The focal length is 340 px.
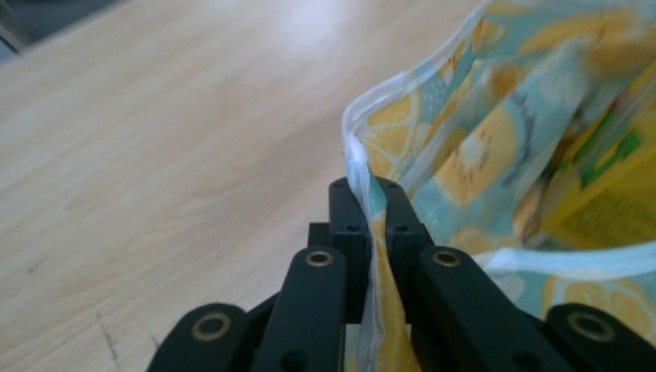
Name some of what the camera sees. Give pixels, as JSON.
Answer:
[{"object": "bag", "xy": [466, 148]}]

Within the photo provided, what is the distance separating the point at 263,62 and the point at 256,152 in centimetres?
8.5

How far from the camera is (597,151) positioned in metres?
0.152

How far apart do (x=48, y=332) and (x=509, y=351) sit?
0.235 m

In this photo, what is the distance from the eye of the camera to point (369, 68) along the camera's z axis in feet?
0.847

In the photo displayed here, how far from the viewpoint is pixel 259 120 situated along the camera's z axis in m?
0.243

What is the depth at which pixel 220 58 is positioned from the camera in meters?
0.275

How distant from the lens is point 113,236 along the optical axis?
0.687 ft

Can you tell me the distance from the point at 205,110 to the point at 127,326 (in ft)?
0.494

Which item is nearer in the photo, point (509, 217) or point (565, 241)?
point (565, 241)

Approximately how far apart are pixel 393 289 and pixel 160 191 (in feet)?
0.631

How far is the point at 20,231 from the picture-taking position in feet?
0.706

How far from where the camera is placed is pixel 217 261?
19.8 cm

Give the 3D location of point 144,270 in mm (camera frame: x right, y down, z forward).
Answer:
(-108, 51, 198)

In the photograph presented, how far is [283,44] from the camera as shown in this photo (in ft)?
0.909

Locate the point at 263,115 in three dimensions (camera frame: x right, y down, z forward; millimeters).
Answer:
(-46, -51, 244)

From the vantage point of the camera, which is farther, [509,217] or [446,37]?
[446,37]

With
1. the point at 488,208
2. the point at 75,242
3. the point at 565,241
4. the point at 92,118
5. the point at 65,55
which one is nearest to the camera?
the point at 565,241
